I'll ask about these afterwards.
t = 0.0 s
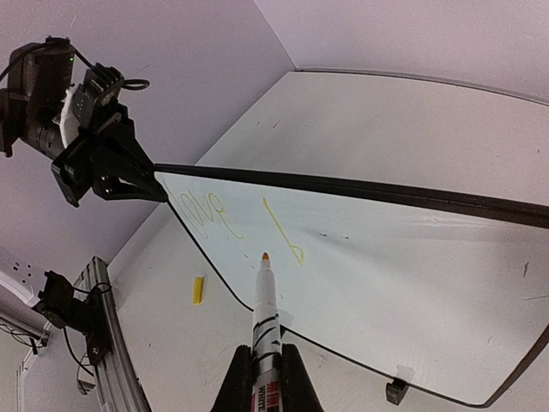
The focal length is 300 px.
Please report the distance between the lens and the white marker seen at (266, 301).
11.2 centimetres

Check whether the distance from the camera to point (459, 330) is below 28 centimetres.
Yes

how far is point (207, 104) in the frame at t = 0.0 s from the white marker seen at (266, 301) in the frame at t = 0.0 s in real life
66.4 centimetres

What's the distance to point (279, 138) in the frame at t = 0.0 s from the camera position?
57.7 centimetres

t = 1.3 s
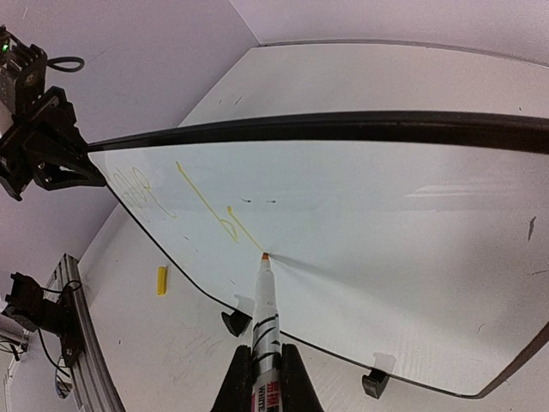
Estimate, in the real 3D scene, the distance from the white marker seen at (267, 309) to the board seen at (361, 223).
4.9 centimetres

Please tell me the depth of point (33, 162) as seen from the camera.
19.8 centimetres

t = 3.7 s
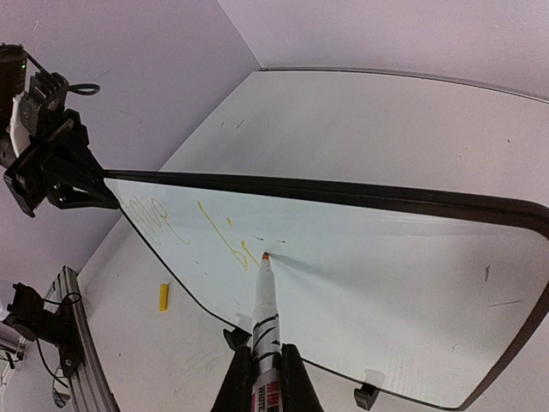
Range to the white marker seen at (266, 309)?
10.6 centimetres

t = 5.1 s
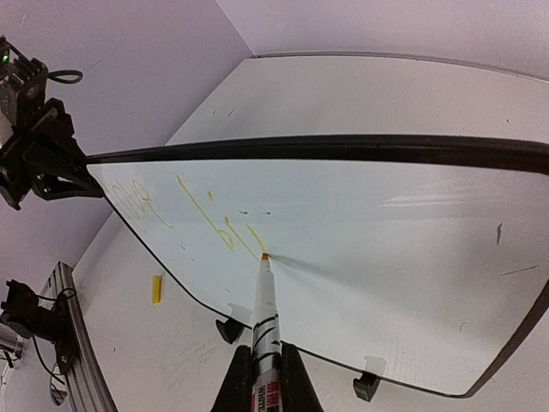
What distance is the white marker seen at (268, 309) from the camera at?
10.6 centimetres

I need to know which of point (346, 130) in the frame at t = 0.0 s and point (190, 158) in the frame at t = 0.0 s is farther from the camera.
Point (190, 158) in the frame at t = 0.0 s

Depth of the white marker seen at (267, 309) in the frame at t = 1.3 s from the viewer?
10.8 centimetres

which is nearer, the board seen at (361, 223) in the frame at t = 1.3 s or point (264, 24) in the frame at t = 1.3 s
The board seen at (361, 223) in the frame at t = 1.3 s

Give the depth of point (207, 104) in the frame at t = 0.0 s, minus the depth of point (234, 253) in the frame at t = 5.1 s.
52.8 centimetres

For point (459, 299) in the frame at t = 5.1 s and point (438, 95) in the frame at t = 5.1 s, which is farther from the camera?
Point (438, 95) in the frame at t = 5.1 s

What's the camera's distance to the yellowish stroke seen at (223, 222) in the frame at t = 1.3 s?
14.3 centimetres

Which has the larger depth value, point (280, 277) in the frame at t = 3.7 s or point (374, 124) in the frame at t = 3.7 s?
Point (374, 124) in the frame at t = 3.7 s

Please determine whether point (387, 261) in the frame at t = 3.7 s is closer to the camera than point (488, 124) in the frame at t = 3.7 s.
Yes

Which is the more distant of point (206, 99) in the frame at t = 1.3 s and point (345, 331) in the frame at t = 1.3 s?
Point (206, 99) in the frame at t = 1.3 s

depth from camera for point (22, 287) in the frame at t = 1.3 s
39.2 centimetres

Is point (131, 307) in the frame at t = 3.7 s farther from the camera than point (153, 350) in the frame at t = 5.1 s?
Yes

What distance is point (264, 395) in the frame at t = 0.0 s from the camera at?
7.1 centimetres

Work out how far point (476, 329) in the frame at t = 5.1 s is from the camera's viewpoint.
9.4 centimetres

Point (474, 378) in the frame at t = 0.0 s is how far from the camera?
14.4 centimetres

